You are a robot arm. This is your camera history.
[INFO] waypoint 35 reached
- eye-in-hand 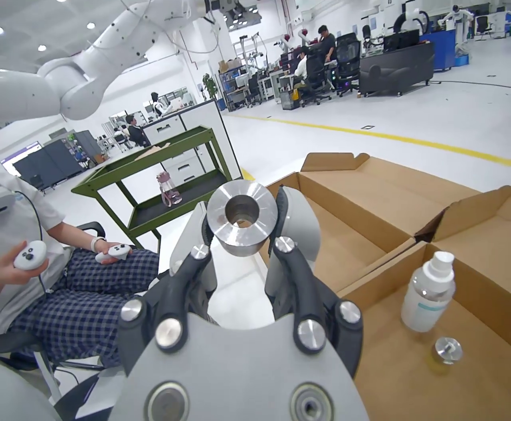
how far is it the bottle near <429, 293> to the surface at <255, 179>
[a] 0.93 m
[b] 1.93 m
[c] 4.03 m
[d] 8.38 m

b

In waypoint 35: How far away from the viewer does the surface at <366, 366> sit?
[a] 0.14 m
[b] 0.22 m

b

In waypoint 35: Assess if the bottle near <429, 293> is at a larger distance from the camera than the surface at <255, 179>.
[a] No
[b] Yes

a

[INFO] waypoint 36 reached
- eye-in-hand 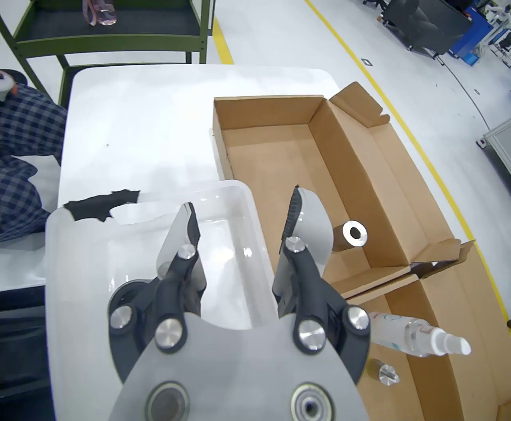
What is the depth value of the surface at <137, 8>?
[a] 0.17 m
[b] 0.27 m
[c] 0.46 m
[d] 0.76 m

d

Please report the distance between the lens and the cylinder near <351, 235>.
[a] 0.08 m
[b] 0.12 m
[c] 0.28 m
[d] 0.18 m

c

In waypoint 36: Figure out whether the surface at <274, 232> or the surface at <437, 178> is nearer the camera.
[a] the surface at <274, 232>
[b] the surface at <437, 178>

a

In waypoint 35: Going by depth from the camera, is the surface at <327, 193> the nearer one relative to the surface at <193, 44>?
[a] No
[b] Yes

b

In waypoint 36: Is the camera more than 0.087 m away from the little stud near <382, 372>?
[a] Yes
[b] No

a

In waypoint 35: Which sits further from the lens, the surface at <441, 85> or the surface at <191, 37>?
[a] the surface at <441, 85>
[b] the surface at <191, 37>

b

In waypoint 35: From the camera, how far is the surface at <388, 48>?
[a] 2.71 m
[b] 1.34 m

a

